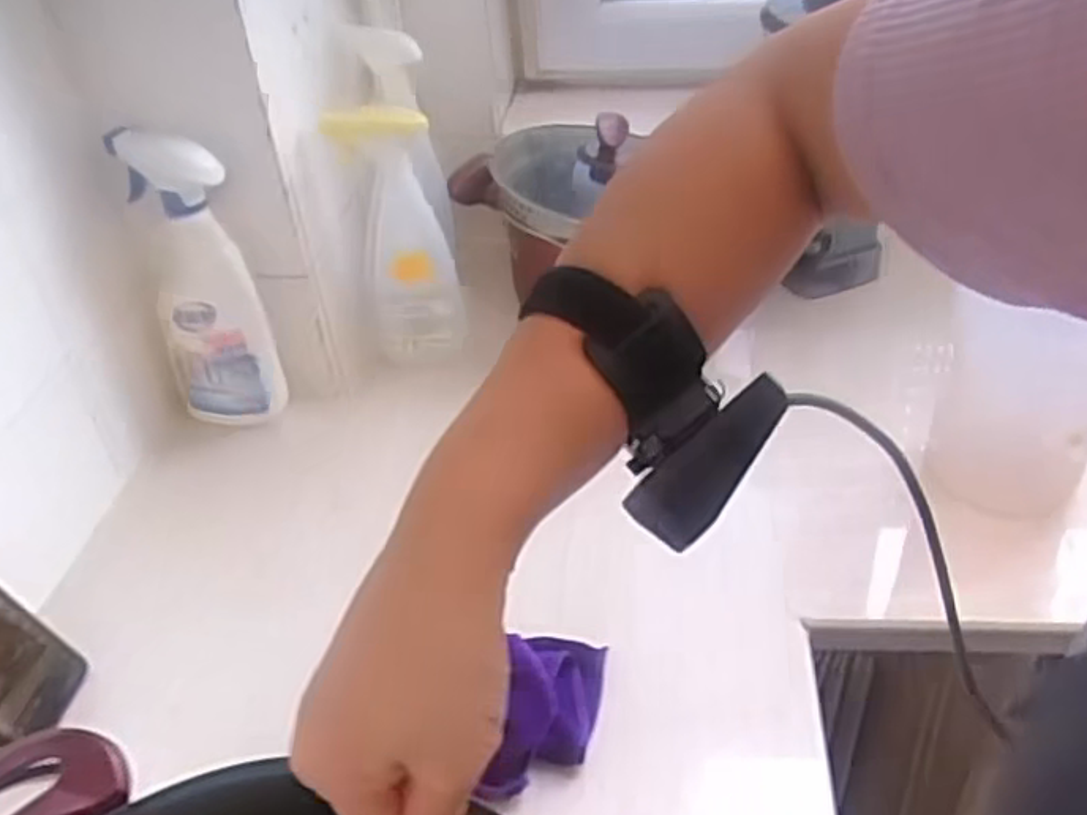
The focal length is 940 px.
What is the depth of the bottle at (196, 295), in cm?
83.3
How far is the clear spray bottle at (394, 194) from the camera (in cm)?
88.5
